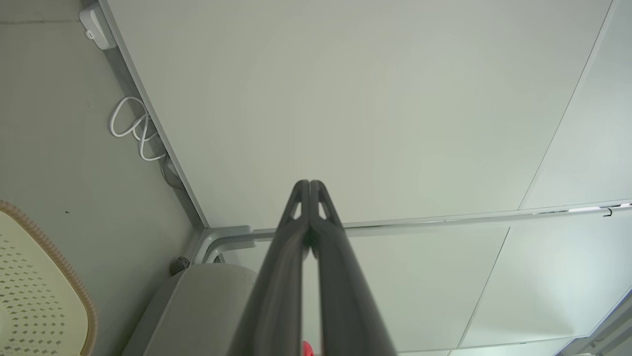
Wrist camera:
Operator: Estimate the distance between the camera and the surface at x=218, y=200. Use a full sentence.
Robot: The surface at x=218, y=200 sits 864 millimetres from the camera.
Operator: What's the distance to the surface at x=74, y=120 from the camera position? Use a full sentence.
Robot: The camera depth at the surface at x=74, y=120 is 515 millimetres.
Operator: From where the camera is, is the surface at x=440, y=167 the more distant one compared to the surface at x=508, y=320?
Robot: No
Operator: The surface at x=60, y=122 — depth? Use a full sentence.
Robot: The photo places the surface at x=60, y=122 at a depth of 483 millimetres.
Operator: What's the depth to the surface at x=537, y=308? Use a full sentence.
Robot: The z-distance from the camera to the surface at x=537, y=308 is 1254 millimetres.
Operator: how far apart the surface at x=74, y=120 and the surface at x=60, y=122
Use a full sentence.
Robot: The Euclidean distance from the surface at x=74, y=120 to the surface at x=60, y=122 measures 34 millimetres.
Operator: Tell me the distance between the camera and the surface at x=587, y=137. Use a full sentence.
Robot: The photo places the surface at x=587, y=137 at a depth of 712 millimetres.
Operator: Using depth, how far is the surface at x=440, y=167 from the surface at x=537, y=308? Use a full sentence.
Robot: As the crow flies, the surface at x=440, y=167 to the surface at x=537, y=308 is 1172 millimetres.
